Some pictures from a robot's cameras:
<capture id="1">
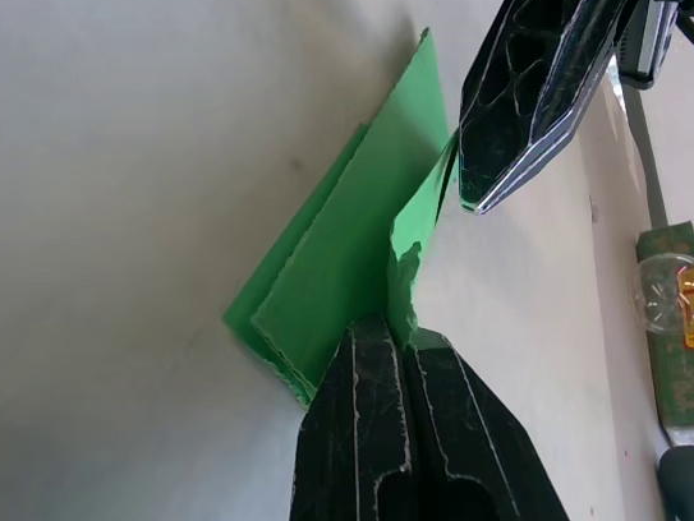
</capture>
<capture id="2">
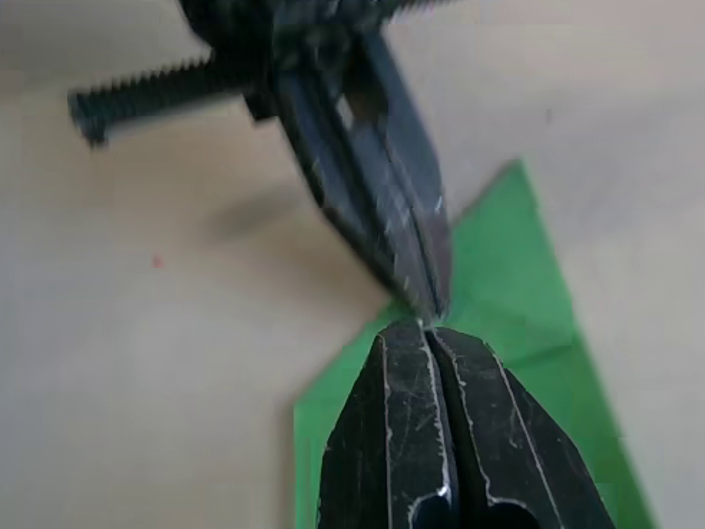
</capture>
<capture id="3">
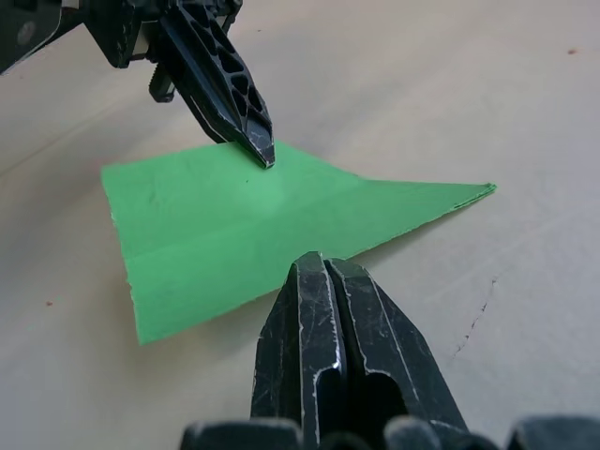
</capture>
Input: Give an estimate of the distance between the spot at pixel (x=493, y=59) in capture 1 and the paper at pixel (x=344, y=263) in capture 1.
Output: 5.9 cm
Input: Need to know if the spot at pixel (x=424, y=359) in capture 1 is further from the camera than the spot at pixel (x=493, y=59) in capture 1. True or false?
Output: false
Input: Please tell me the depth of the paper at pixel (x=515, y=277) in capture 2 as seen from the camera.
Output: 14.9 cm
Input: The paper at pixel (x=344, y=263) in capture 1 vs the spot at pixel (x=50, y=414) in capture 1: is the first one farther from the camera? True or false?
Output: true
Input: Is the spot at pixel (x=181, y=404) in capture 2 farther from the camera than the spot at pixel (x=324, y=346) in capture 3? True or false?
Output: true
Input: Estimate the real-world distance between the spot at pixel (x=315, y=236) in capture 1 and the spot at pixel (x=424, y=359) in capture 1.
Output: 4.2 cm
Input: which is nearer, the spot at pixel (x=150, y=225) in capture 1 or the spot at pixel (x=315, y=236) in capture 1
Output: the spot at pixel (x=150, y=225) in capture 1
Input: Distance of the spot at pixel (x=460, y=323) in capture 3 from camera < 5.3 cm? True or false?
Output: false
